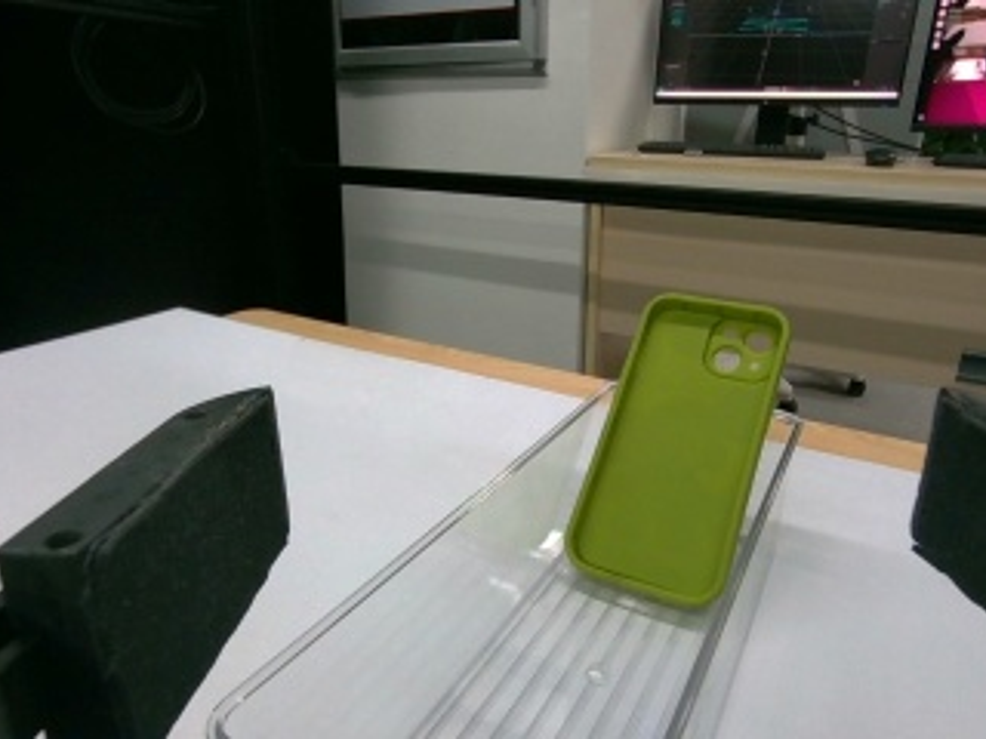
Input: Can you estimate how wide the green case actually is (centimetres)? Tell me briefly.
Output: 7.6 cm
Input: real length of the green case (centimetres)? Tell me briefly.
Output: 15.3 cm, roughly.
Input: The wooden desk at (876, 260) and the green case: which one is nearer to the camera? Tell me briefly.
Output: It looks like the green case is nearer.
